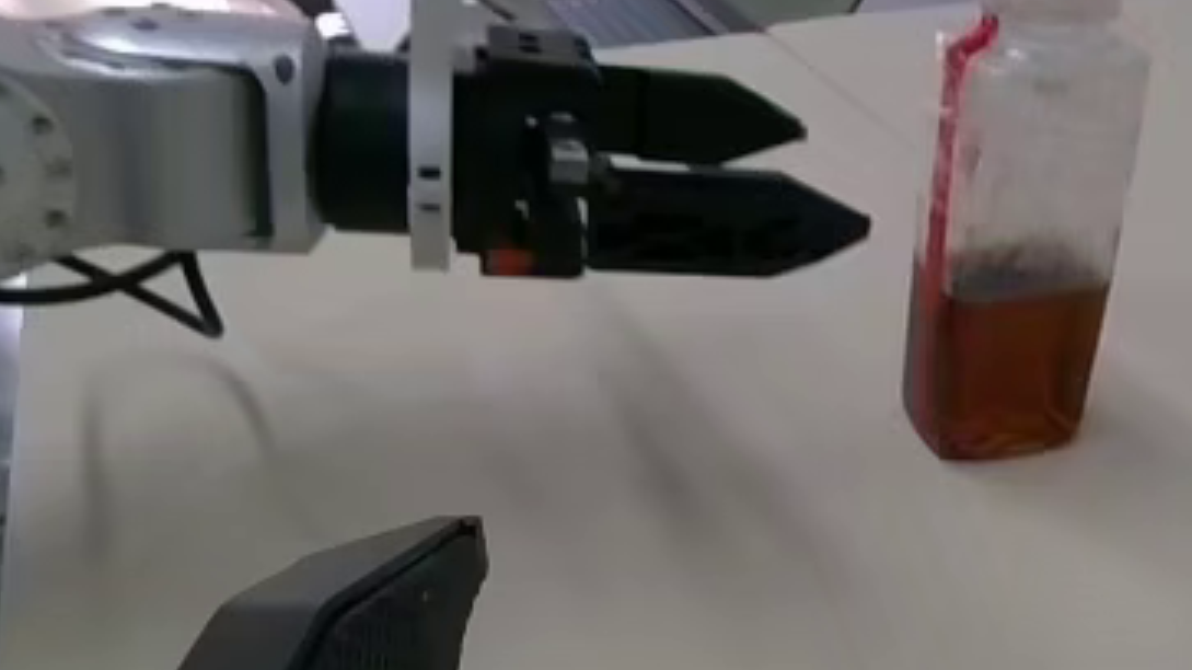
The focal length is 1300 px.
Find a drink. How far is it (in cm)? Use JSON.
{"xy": [999, 336], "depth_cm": 37.9}
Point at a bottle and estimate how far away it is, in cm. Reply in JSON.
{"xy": [1045, 87], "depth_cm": 33.5}
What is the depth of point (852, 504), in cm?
38.6
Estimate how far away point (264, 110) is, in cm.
31.4
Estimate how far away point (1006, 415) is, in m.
0.397
